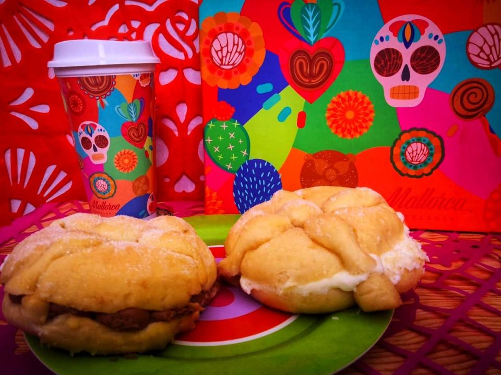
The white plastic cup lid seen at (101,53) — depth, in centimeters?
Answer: Roughly 48.5 centimeters.
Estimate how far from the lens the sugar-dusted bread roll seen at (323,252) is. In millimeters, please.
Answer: Looks like 399 millimeters.
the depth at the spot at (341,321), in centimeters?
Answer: I'd estimate 39.0 centimeters.
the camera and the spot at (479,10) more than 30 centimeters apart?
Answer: yes
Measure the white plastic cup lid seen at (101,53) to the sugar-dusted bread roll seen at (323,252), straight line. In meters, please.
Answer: Close to 0.235 meters.
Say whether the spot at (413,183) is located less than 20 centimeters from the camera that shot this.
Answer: no
